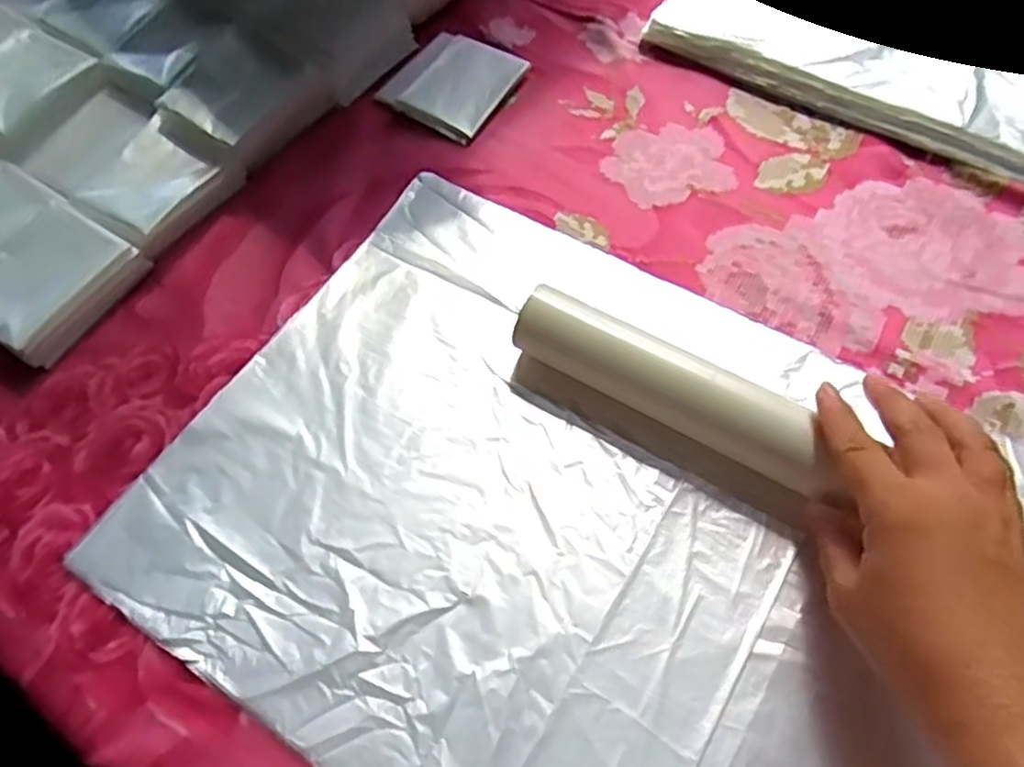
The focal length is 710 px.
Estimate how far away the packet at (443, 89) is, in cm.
51.2
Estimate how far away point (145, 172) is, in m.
0.438
